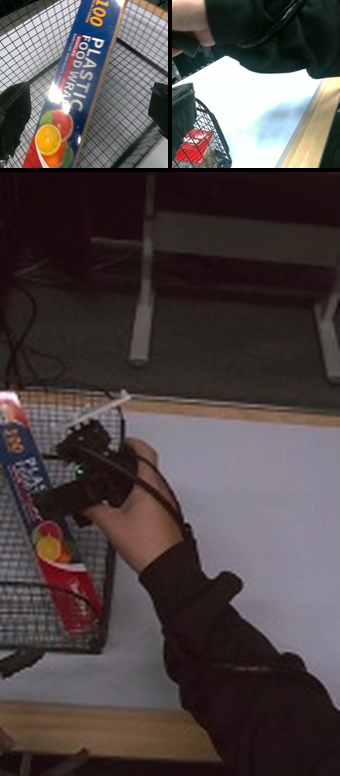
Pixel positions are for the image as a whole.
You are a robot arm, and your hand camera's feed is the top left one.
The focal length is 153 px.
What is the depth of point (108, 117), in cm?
25.3
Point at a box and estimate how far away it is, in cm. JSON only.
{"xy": [84, 70], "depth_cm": 16.6}
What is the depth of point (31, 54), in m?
0.322
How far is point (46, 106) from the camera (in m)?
0.165
